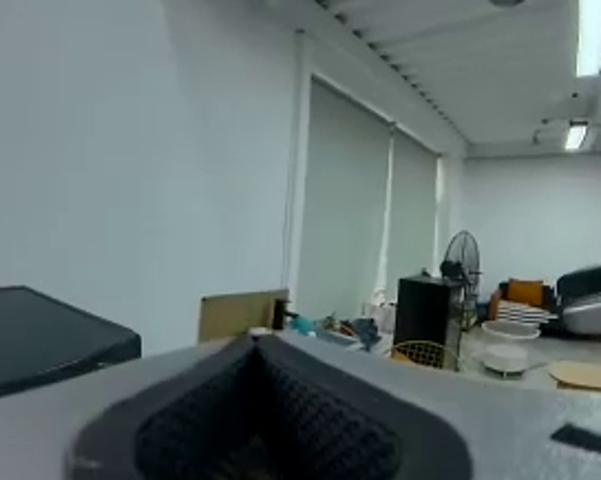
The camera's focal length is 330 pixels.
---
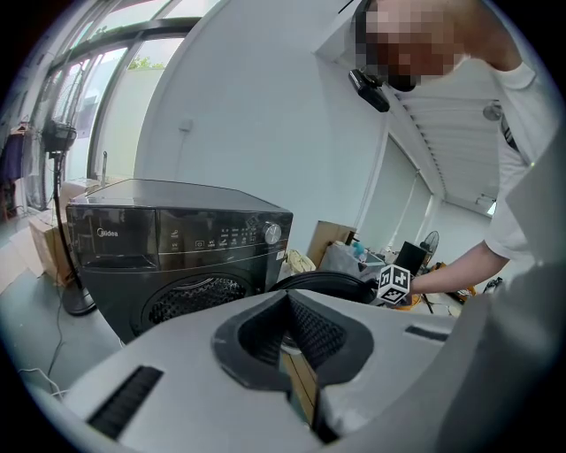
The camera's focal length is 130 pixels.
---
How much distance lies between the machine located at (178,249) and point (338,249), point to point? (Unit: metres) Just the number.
1.37

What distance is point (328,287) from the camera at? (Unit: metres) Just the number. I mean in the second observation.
0.43

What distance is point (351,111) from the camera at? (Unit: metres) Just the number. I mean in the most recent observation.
1.09

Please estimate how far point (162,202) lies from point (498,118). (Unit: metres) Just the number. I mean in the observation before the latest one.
4.19

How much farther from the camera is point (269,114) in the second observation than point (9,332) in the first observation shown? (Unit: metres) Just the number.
0.39

